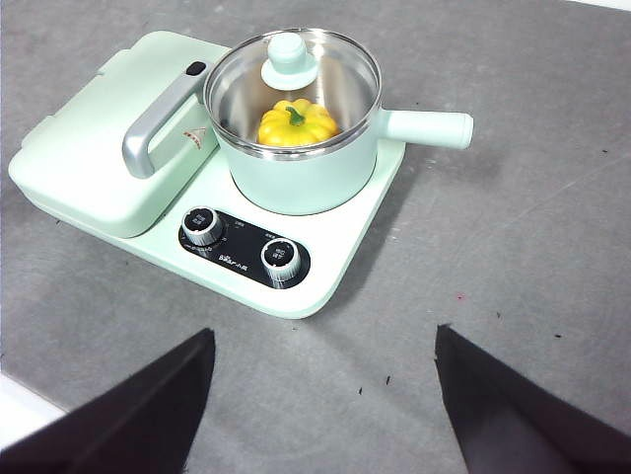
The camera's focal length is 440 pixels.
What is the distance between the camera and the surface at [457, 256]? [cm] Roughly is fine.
46
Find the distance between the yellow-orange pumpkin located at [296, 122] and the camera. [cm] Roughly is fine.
42
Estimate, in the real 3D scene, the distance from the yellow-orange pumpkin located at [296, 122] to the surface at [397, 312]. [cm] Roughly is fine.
21
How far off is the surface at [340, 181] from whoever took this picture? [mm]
403
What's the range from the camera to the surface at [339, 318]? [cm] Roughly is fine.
43
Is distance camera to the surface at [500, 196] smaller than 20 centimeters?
no
